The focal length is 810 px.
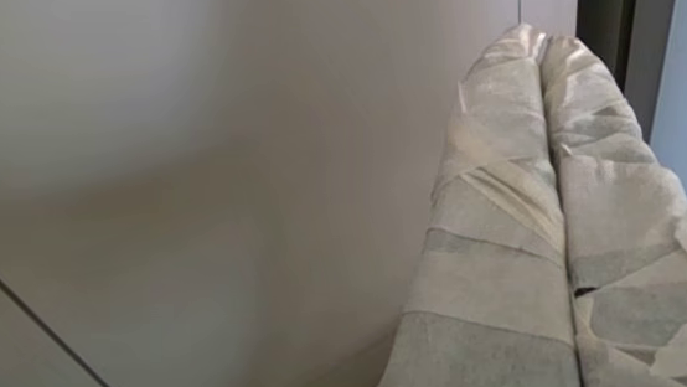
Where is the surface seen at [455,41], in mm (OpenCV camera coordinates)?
(94, -130, 685)

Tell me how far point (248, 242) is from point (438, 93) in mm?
208

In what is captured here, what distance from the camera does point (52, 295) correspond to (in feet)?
2.17

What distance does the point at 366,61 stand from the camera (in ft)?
2.12

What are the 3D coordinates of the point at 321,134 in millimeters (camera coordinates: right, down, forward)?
(-18, -50, 682)

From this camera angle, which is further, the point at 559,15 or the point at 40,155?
the point at 559,15

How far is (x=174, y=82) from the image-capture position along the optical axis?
569mm

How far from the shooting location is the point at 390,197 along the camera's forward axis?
796 mm

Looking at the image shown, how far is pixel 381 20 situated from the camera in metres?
0.62

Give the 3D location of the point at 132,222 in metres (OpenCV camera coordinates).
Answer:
(-0.156, 0.019, 0.648)

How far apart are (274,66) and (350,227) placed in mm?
238

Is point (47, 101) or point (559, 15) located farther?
point (559, 15)

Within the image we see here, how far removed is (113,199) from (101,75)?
0.12 meters

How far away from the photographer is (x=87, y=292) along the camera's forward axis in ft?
2.23

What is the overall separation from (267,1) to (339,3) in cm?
5.8

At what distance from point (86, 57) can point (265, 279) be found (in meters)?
0.32

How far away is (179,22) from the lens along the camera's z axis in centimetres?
53.5

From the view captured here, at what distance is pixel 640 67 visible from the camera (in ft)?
2.45

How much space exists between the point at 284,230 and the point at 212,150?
5.49 inches

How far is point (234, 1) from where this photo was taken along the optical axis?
1.785ft
